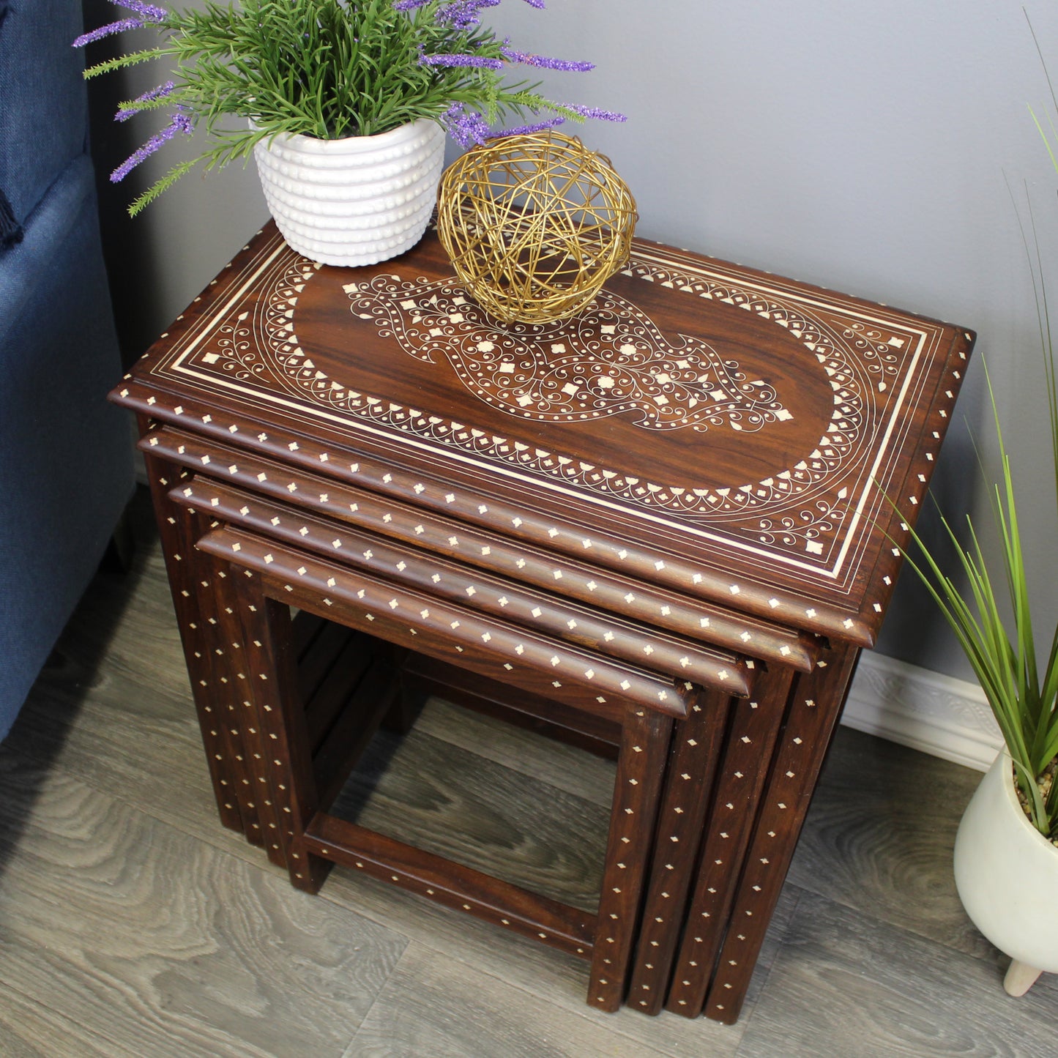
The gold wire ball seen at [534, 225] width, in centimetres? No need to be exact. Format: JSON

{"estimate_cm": 13}

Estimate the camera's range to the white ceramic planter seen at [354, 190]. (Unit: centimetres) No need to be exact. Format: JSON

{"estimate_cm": 120}

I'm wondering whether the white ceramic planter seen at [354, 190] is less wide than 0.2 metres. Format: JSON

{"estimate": true}

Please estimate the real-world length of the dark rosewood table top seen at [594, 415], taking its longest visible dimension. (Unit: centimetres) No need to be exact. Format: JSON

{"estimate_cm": 50}

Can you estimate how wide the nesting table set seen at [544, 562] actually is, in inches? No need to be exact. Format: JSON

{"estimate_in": 19}

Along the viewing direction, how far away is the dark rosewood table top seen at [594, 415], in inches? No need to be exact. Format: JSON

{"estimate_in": 46}

